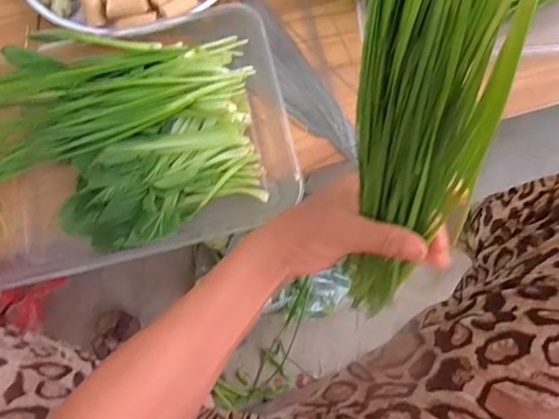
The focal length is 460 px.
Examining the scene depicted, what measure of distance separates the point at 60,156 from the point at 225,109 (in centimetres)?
19.2

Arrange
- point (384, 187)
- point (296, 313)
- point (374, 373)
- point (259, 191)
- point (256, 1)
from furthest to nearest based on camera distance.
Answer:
point (296, 313)
point (256, 1)
point (259, 191)
point (374, 373)
point (384, 187)

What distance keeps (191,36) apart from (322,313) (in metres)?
0.465

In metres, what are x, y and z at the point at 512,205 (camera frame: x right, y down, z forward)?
(0.245, -0.006, 0.471)

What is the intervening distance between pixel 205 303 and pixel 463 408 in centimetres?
21.5

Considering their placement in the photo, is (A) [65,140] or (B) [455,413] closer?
(B) [455,413]

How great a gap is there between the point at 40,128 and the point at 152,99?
0.135m

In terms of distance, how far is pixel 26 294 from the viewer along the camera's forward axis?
0.765 meters

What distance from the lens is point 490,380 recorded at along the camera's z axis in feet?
1.169

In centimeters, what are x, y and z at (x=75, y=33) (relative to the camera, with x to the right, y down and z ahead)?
(-24.4, -21.3, 54.5)

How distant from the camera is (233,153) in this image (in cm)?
52.8

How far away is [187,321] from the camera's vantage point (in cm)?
32.4

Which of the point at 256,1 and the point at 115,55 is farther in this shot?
the point at 256,1

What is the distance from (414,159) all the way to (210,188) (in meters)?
0.297

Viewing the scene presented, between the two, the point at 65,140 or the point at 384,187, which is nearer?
the point at 384,187

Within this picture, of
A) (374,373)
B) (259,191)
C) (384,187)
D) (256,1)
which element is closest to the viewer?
(384,187)

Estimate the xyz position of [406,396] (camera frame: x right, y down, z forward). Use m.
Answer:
(0.112, 0.161, 0.411)

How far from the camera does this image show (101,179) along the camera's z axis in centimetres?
51.2

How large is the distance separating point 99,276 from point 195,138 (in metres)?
0.404

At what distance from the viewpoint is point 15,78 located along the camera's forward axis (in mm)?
537

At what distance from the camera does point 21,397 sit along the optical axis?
45.3 centimetres

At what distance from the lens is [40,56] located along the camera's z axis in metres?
0.533

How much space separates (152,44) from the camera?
551 mm
